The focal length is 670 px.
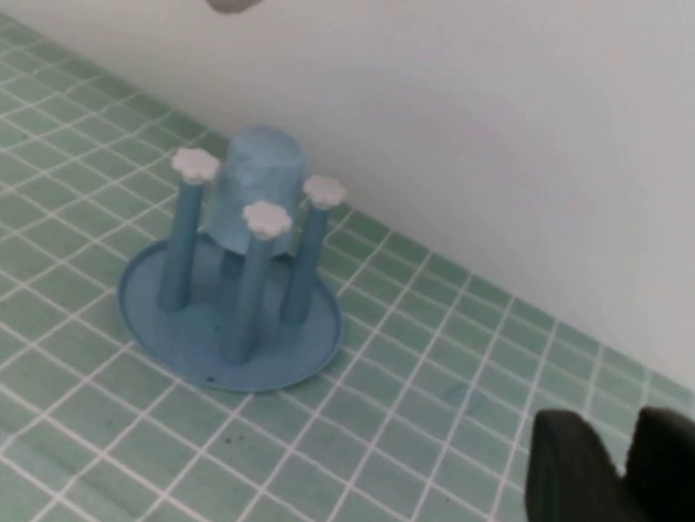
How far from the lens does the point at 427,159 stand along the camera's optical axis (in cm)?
67.4

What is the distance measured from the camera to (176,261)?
53.2 cm

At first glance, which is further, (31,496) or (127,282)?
(127,282)

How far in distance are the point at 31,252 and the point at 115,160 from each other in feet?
0.544

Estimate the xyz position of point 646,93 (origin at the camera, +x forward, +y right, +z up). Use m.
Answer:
(0.554, 0.244, 0.136)

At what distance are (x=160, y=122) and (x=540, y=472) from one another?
74.3 cm

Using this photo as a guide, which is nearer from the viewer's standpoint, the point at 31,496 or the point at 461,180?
the point at 31,496

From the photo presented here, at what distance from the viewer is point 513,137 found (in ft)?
2.042

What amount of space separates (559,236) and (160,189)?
1.309 feet

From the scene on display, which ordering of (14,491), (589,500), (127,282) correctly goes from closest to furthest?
(589,500)
(14,491)
(127,282)

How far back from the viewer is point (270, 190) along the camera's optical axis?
0.510 m

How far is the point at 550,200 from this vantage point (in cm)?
63.5

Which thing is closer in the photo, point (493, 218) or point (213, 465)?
point (213, 465)

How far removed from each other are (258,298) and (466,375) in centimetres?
21.9

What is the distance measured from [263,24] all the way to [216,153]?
0.152m

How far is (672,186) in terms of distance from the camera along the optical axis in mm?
579

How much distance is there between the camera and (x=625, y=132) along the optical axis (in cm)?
57.5

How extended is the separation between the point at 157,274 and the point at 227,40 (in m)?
0.286

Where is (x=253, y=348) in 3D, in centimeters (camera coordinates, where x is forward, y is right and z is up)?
(53.3, -7.5, -7.1)

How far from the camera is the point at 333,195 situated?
49.8cm

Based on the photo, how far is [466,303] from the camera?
68.0cm

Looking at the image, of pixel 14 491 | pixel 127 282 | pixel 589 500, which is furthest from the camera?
pixel 127 282

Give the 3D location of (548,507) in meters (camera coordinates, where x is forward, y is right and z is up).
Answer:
(0.094, 0.028, -0.035)
